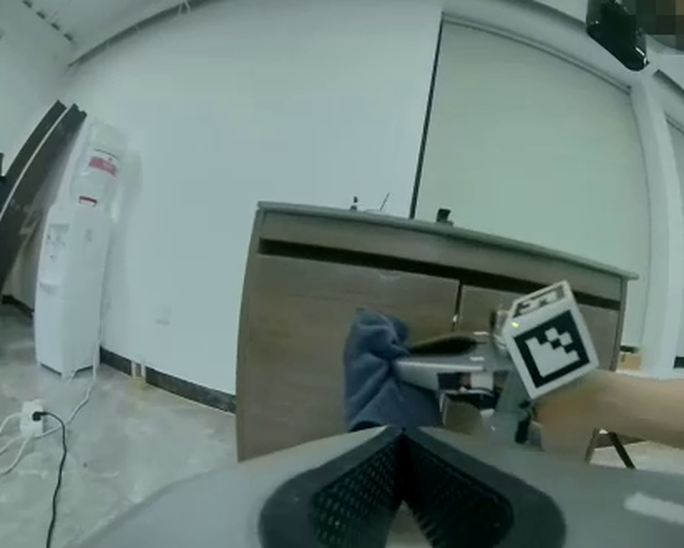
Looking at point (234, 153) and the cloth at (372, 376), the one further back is point (234, 153).
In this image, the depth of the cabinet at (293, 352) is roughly 0.426 m.
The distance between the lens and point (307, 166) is 1.029 m.
